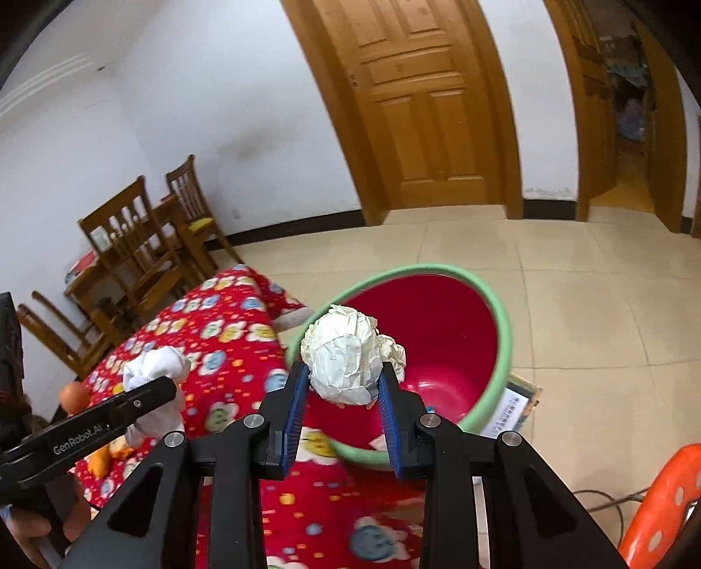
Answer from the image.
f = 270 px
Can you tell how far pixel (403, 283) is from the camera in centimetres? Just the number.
35.0

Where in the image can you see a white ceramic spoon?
not in view

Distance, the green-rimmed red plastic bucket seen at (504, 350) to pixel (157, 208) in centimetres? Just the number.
157.4

